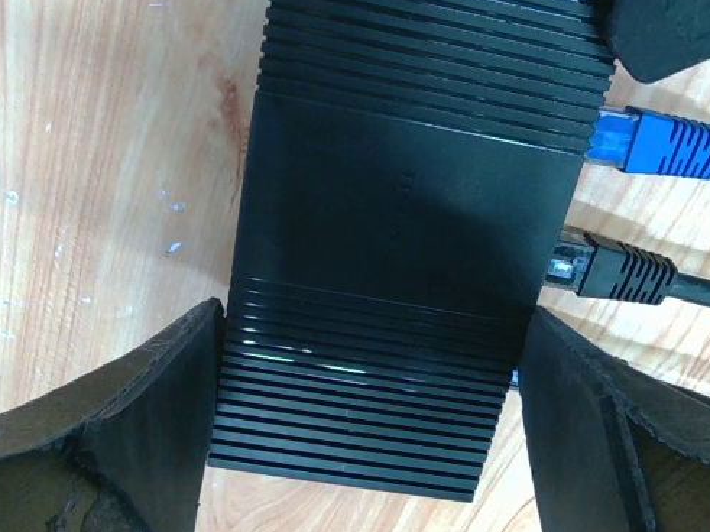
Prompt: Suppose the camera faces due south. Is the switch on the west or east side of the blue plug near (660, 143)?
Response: east

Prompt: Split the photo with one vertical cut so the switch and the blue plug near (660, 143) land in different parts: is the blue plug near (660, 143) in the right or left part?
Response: right

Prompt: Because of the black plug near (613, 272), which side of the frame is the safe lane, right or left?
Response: left

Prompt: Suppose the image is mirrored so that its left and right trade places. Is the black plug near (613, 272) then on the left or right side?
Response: left

